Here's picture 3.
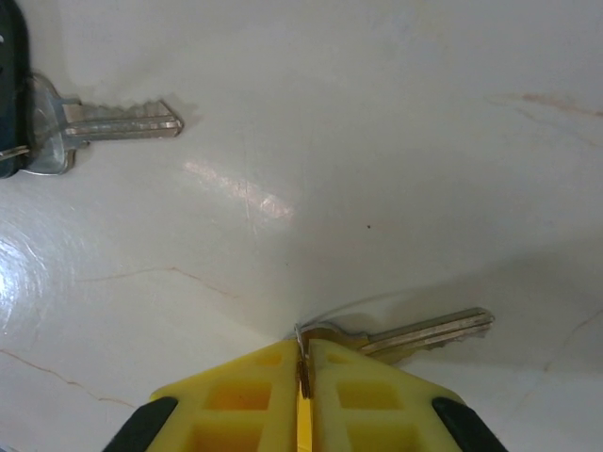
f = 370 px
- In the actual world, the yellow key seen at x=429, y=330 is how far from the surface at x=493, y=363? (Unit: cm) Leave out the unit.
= 1.7
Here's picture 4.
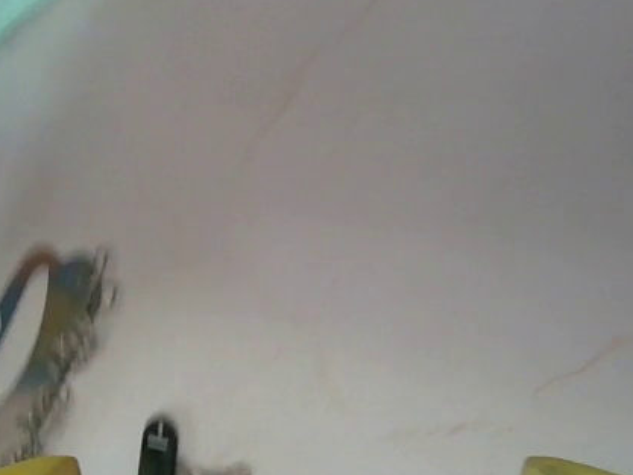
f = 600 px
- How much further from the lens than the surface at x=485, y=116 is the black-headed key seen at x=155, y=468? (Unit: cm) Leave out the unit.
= 4.8
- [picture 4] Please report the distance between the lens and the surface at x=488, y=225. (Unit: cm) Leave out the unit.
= 21.3
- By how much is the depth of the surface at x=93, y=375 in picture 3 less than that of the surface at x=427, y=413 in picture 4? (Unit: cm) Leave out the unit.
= 8.0
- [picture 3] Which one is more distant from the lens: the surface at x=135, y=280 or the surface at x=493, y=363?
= surface at x=135, y=280
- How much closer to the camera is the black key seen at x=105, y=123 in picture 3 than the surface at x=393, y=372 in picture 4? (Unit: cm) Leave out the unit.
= 13.2
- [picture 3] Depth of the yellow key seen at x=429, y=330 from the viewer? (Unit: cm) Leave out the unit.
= 8.6
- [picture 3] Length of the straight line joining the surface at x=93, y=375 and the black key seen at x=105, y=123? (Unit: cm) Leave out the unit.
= 9.3
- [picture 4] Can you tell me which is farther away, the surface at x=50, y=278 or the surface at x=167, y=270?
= surface at x=50, y=278
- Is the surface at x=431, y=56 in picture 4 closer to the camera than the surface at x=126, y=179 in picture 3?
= no
